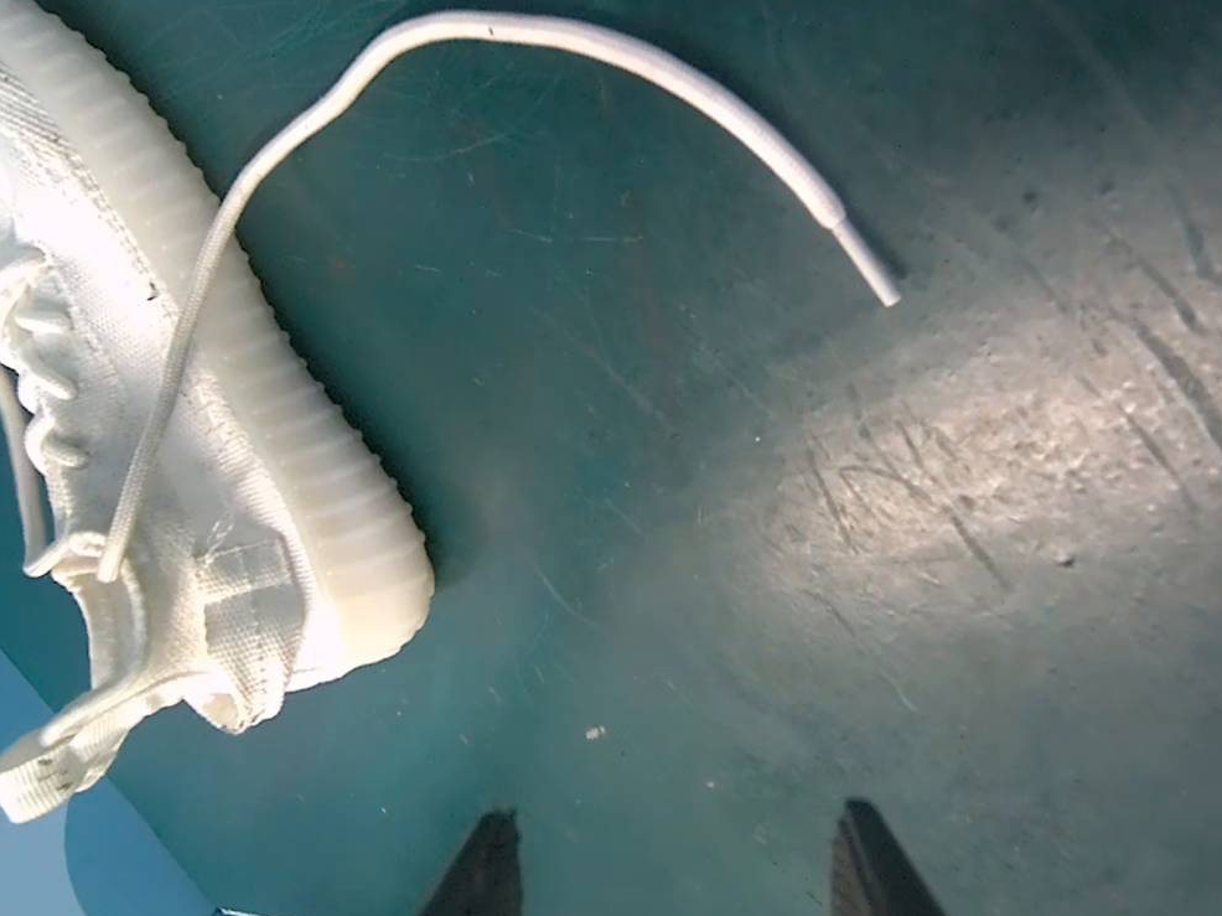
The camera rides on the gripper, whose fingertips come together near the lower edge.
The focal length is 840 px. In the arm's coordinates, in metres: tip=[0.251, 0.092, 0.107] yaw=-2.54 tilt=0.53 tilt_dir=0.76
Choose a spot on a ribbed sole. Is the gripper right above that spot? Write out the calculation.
Ribbed sole: pixel (351, 516)
Going straight down, the gripper lands at: (904, 406)
Offset right in the image ≈ -0.151 m
Offset up in the image ≈ -0.073 m
Image right, in the arm's axes = (cos(yaw), sin(yaw)) = (cos(-2.54), sin(-2.54)) = (-0.824, -0.566)
Image up, in the arm's axes = (-sin(yaw), cos(yaw)) = (0.566, -0.824)
Move = offset right · image right + offset up · image up = -0.151 · (-0.824, -0.566) + (-0.073) · (0.566, -0.824) = (0.083, 0.146) m
Goal = tip + move = (0.251, 0.092) + (0.083, 0.146) = (0.334, 0.238) m
Distance to move = √(0.083² + 0.146²) = 0.168 m
Lined up (within 0.02 m)? 0.168 ≥ 0.02, so no
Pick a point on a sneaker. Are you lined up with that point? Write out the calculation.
Sneaker: pixel (269, 588)
Going straight down, the gripper lands at: (904, 406)
Offset right in the image ≈ -0.161 m
Offset up in the image ≈ -0.084 m
Image right, in the arm's axes = (cos(yaw), sin(yaw)) = (cos(-2.54), sin(-2.54)) = (-0.824, -0.566)
Image up, in the arm's axes = (-sin(yaw), cos(yaw)) = (0.566, -0.824)
Move = offset right · image right + offset up · image up = -0.161 · (-0.824, -0.566) + (-0.084) · (0.566, -0.824) = (0.085, 0.160) m
Goal = tip + move = (0.251, 0.092) + (0.085, 0.160) = (0.336, 0.252) m
Distance to move = √(0.085² + 0.160²) = 0.181 m
Lined up (within 0.02 m)? 0.181 ≥ 0.02, so no
